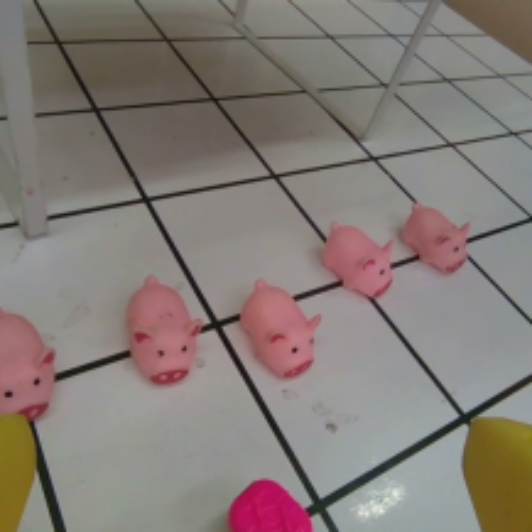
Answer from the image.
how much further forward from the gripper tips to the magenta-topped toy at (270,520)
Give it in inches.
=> approx. 1.8 inches
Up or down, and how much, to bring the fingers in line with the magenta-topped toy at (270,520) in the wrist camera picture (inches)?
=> 3.4 inches down
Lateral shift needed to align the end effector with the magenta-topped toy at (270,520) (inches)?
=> 0.3 inches right
